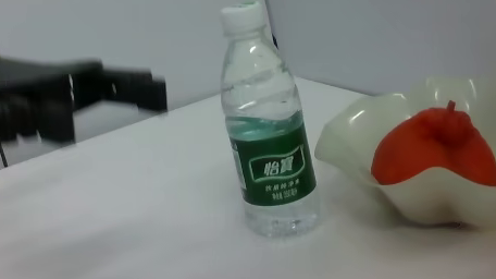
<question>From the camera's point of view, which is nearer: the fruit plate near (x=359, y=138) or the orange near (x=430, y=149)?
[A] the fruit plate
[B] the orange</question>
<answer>B</answer>
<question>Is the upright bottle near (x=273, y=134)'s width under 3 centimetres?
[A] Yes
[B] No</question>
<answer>B</answer>
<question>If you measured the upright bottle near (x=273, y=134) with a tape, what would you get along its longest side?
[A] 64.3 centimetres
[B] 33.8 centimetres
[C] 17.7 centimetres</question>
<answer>C</answer>
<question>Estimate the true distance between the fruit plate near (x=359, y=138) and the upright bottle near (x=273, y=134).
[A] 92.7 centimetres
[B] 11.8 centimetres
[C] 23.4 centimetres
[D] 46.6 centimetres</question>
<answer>B</answer>
